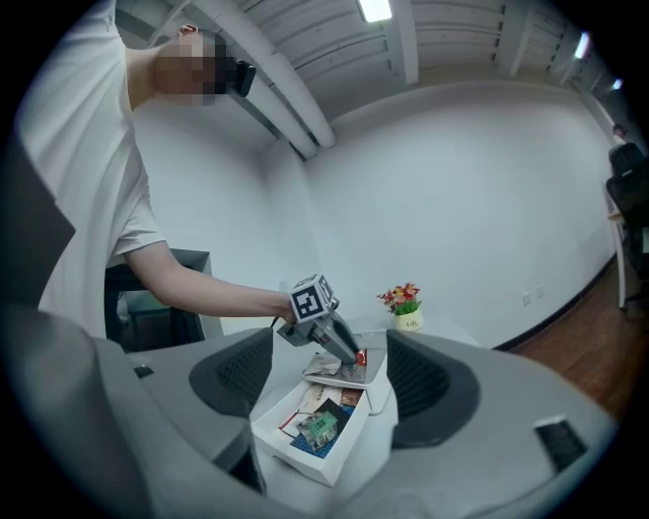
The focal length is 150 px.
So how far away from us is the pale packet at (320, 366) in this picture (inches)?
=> 13.1
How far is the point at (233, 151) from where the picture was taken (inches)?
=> 45.0
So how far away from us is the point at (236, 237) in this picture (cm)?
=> 95.5
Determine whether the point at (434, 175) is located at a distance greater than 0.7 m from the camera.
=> yes
